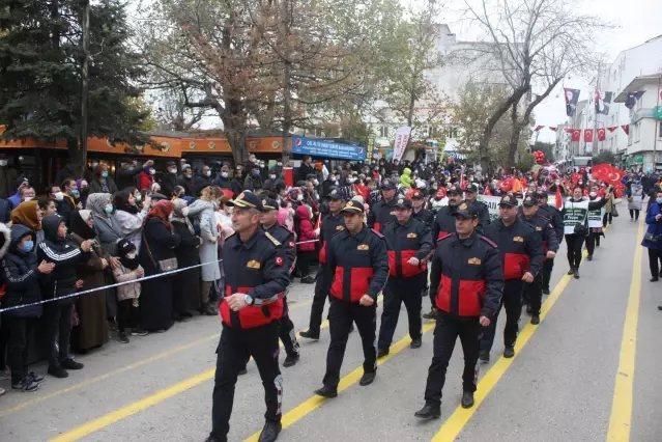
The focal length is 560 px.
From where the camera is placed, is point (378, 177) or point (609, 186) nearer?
point (609, 186)

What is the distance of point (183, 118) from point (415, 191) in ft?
64.7

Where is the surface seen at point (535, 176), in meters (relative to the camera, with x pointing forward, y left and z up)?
(25.03, -9.20, 1.99)

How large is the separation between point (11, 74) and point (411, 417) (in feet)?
39.8

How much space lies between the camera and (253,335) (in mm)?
4191

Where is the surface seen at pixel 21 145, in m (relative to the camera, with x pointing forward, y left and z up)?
(13.62, 7.60, 1.84)

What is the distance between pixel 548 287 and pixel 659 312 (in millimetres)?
1827

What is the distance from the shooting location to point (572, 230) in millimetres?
11078

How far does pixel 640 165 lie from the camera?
59500mm

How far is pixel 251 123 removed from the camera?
19.9 meters

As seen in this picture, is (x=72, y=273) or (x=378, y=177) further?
(x=378, y=177)

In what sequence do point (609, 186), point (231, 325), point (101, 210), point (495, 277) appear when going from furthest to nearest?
point (609, 186) > point (101, 210) > point (495, 277) > point (231, 325)

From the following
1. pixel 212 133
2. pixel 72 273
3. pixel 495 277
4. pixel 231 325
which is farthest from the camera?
pixel 212 133

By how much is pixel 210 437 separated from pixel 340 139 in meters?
24.0

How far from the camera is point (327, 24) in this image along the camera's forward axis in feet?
55.1

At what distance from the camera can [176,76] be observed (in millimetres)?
19016

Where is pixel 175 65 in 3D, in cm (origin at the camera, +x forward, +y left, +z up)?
(1889, 529, 527)

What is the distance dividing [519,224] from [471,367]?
8.22ft

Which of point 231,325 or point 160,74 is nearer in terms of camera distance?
point 231,325

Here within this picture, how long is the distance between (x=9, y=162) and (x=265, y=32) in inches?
292

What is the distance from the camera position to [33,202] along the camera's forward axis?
19.5 ft

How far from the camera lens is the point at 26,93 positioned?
12609 millimetres

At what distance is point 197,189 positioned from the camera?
13750mm
